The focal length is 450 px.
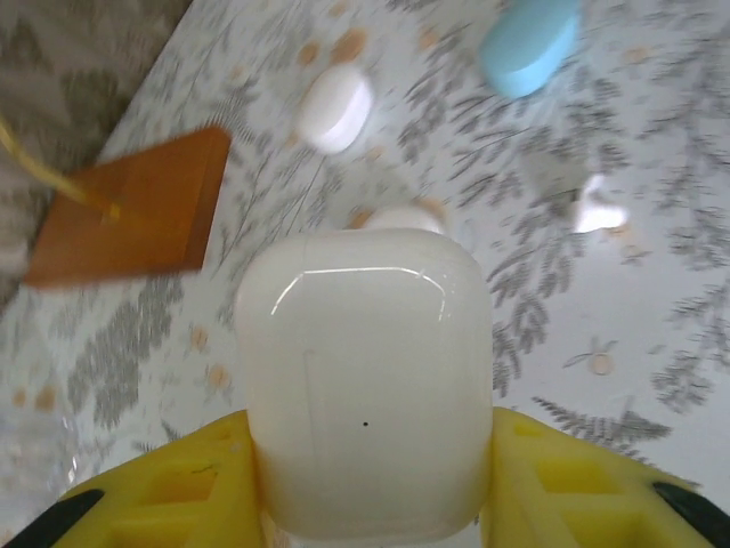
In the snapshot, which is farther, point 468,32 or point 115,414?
point 115,414

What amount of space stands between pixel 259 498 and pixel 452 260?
0.053m

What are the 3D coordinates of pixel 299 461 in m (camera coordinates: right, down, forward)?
(-0.011, 0.031, 0.073)

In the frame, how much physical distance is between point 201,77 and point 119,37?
0.124m

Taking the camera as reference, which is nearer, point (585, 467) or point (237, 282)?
point (585, 467)

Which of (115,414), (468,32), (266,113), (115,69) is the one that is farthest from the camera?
(115,69)

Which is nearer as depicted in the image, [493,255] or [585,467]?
[585,467]

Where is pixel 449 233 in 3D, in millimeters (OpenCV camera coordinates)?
(43, -22, 239)

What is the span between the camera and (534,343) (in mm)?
200

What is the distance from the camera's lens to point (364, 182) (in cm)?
28.0

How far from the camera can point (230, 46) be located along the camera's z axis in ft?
1.367

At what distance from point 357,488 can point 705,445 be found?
0.154m

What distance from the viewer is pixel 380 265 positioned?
0.071 m

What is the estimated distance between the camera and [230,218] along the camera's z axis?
327mm

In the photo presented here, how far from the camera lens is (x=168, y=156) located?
0.364 metres

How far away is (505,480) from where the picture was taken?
0.067 m

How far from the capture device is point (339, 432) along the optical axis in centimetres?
7.1

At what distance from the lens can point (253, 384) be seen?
0.072 meters

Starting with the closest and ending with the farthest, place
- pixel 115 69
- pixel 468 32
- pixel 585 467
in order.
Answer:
pixel 585 467, pixel 468 32, pixel 115 69

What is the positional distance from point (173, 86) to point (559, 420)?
1.477 feet

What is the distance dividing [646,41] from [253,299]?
0.839 feet

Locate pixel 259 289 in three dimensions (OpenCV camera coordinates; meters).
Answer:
(-0.018, 0.002, 0.071)

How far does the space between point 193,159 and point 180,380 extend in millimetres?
171
